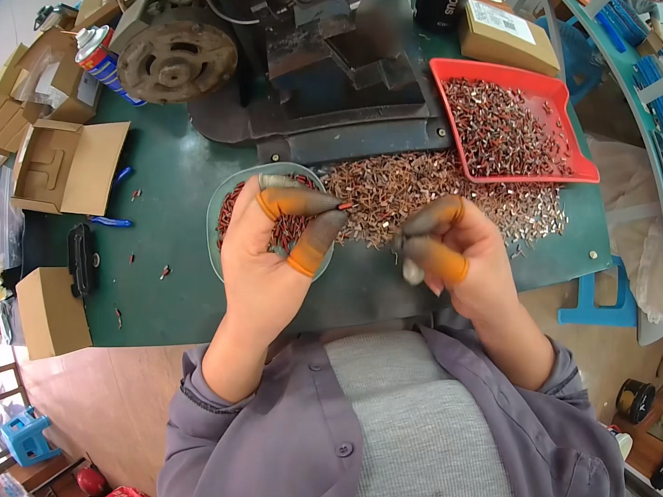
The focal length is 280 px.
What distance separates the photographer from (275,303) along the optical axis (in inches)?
7.36

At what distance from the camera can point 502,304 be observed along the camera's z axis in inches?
7.64

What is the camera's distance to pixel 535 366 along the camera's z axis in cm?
21.7

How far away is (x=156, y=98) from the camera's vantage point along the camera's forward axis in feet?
0.802

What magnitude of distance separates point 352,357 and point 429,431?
5.09 inches

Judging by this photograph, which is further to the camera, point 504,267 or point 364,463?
point 504,267

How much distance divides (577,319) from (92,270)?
64.28 inches

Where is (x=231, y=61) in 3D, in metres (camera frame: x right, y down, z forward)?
(-0.103, -0.196, 0.234)

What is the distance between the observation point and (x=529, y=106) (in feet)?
0.979

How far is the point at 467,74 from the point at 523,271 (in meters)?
0.270

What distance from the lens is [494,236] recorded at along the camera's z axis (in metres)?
0.194

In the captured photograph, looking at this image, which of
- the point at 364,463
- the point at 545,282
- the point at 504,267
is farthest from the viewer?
the point at 545,282

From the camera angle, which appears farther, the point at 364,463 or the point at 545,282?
the point at 545,282

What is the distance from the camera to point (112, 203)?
0.325 metres

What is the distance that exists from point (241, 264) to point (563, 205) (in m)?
0.403

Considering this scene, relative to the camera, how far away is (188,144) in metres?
0.327

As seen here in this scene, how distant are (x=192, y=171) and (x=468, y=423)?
0.388 metres

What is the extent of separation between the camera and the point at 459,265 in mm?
180

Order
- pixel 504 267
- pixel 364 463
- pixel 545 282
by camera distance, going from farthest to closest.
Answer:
pixel 545 282 → pixel 504 267 → pixel 364 463

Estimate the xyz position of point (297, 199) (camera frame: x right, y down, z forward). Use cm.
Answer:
(-2.1, -3.1, 17.7)

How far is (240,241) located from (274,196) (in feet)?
0.119

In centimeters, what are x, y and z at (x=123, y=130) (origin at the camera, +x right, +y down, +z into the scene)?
(-30.8, -18.5, 31.1)
